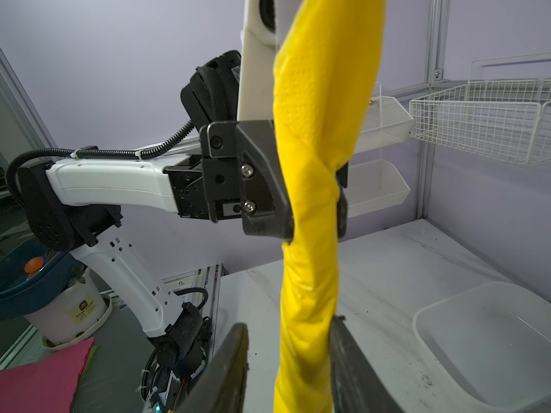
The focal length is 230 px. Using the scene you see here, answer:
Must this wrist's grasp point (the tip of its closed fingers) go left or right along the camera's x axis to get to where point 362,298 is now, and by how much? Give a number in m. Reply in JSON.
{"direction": "right", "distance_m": 0.212}

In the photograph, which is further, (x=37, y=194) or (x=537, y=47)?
(x=537, y=47)

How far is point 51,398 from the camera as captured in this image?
52.4cm

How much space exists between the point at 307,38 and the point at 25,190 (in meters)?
0.418

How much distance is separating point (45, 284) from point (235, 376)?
2.350 ft

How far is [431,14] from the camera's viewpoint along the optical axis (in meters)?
0.566

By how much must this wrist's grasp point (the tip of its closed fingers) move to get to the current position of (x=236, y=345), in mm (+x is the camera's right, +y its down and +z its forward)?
(-16, -4, -15)

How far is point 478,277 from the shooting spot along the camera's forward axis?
1.788 ft

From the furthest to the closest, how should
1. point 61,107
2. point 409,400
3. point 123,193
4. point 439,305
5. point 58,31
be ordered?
1. point 61,107
2. point 58,31
3. point 439,305
4. point 409,400
5. point 123,193

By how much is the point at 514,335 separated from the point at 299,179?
60.9 cm

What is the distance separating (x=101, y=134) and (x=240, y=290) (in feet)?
1.737

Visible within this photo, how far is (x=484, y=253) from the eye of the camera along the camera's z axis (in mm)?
611

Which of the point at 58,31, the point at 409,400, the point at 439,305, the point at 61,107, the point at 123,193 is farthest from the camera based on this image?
the point at 61,107

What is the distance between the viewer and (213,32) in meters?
0.544

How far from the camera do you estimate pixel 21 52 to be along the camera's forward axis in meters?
0.519

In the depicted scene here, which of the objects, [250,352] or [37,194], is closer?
[37,194]

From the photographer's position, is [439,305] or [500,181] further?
[500,181]

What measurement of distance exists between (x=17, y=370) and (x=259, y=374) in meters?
0.612

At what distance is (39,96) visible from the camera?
0.555m

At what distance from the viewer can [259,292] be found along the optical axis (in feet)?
2.169

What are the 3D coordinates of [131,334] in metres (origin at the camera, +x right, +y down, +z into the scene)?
(-0.376, 0.313, 0.635)

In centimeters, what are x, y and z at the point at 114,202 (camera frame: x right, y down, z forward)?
(-20.6, -0.5, 30.8)

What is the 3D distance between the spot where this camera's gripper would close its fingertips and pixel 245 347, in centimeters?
1.5

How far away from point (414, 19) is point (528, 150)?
0.465 metres

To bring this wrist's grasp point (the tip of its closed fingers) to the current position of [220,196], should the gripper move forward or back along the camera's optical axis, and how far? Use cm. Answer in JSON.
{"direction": "forward", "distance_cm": 7.3}

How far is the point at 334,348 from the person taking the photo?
0.082 meters

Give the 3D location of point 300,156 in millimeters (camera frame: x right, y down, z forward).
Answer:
(8, -15, 73)
